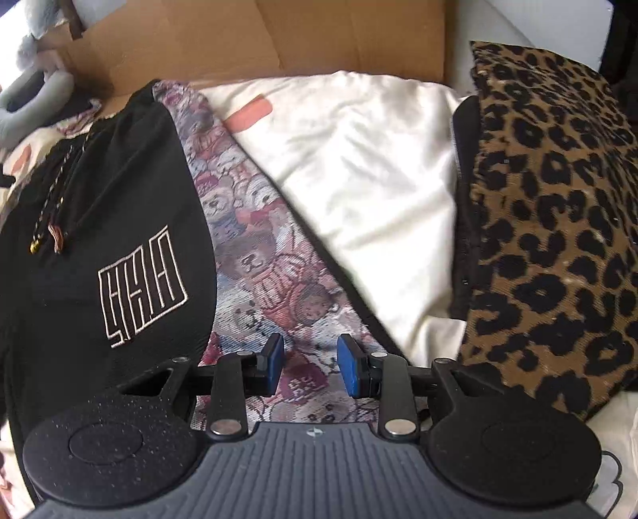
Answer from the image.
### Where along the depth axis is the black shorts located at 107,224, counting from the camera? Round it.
Roughly 9 inches.

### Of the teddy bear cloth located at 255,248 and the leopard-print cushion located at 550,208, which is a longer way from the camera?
The teddy bear cloth, it's more distant.

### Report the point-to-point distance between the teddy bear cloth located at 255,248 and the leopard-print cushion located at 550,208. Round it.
Around 7 inches.

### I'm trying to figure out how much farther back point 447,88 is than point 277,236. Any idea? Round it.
3 inches behind.

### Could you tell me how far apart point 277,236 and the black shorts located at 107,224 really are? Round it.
Best guess: 7 inches.

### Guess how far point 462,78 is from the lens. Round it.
That's 10 inches.

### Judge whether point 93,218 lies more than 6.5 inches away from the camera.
Yep.

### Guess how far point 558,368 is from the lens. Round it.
Estimated at 4 inches.

